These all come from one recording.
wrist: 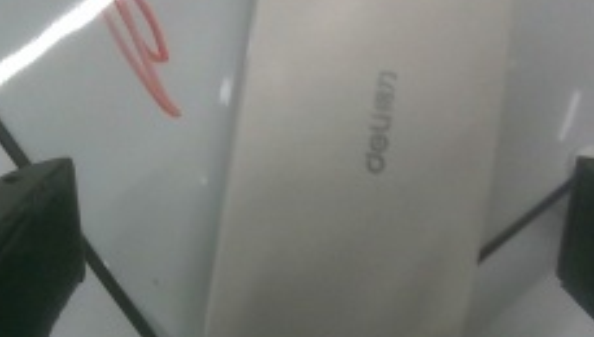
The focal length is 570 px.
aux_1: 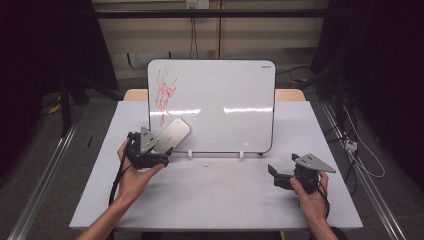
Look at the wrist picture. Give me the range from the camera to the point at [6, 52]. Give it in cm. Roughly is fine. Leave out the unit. 13
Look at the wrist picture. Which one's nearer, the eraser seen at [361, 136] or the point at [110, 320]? eraser seen at [361, 136]
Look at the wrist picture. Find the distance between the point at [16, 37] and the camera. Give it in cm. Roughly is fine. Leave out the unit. 13
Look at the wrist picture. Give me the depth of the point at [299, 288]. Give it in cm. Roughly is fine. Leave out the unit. 13
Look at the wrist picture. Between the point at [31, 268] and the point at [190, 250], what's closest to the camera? point at [31, 268]
